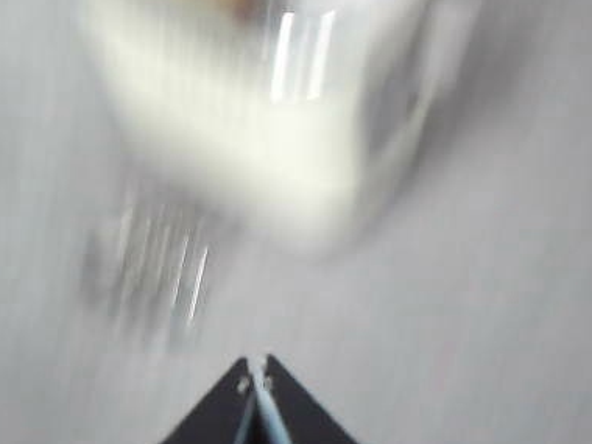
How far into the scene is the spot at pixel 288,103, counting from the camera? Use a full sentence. In camera coordinates, the spot at pixel 288,103 has a depth of 42.8 centimeters.
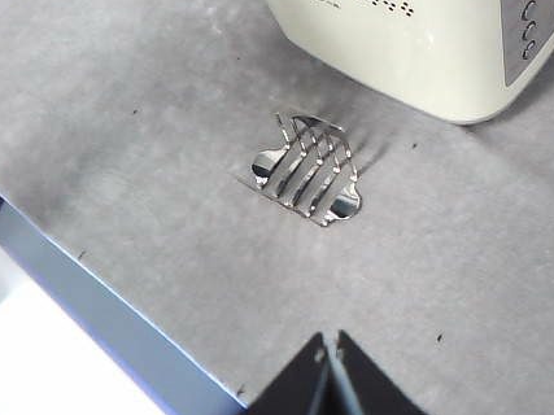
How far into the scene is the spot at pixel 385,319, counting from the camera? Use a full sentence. In camera coordinates, the spot at pixel 385,319 has a depth of 43.9 centimeters.
